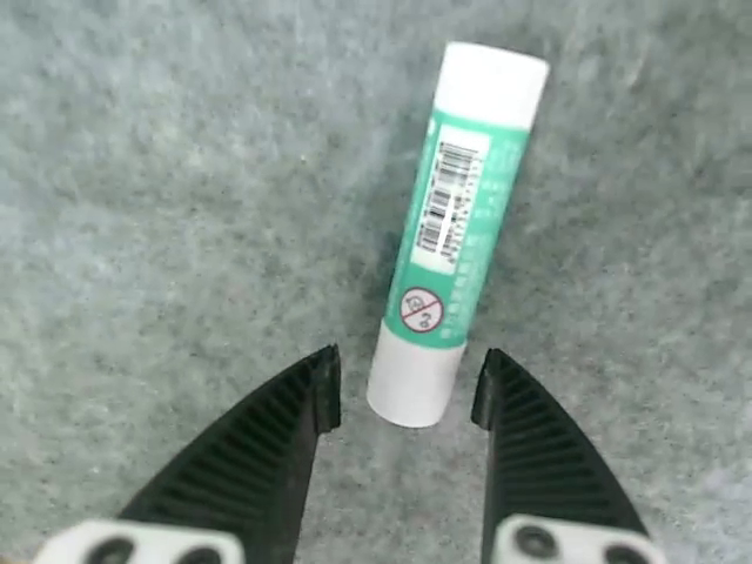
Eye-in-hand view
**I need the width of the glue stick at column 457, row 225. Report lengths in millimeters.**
Close to 20 mm.

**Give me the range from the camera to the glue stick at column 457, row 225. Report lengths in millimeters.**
Its depth is about 111 mm.

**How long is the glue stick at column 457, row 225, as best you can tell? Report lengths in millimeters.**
It comes to about 88 mm.

